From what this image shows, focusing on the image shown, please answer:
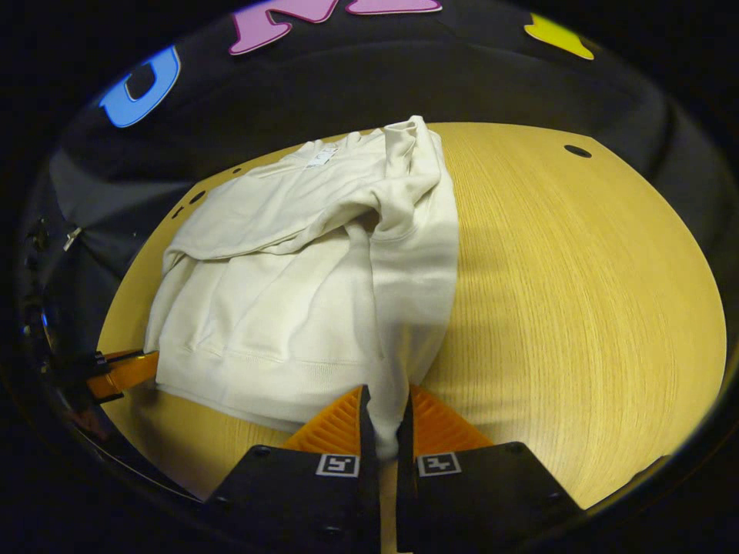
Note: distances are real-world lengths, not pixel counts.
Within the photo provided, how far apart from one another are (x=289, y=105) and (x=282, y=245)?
0.400 meters

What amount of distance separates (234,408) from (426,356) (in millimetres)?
153

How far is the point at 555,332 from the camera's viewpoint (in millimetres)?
134

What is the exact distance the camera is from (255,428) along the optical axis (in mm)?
137

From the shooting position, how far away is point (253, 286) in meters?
0.218

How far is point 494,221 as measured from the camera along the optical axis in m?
0.209

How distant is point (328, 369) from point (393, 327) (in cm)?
5.5

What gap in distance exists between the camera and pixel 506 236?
196 mm

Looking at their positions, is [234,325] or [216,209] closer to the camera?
[234,325]

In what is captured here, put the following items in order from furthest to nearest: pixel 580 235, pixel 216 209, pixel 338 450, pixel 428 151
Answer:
pixel 216 209, pixel 428 151, pixel 580 235, pixel 338 450

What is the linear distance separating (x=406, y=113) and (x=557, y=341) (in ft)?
1.687

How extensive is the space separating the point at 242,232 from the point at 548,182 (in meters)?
0.389

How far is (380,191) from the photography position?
0.185 m

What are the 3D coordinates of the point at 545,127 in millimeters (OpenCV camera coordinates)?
(379, -383, 342)

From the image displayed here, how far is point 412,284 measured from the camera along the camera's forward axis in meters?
0.178

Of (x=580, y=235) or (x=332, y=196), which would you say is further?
(x=332, y=196)

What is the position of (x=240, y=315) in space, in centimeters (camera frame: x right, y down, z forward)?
(-11.5, 3.8, 19.6)

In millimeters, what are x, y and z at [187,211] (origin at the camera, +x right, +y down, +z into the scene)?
(-460, -187, 477)

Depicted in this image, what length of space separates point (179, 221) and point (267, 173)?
288mm

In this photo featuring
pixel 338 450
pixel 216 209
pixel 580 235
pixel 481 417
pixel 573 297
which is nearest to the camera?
pixel 338 450

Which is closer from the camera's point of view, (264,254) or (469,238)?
(469,238)

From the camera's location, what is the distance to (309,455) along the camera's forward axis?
0.064 meters

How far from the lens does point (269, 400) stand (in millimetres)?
143
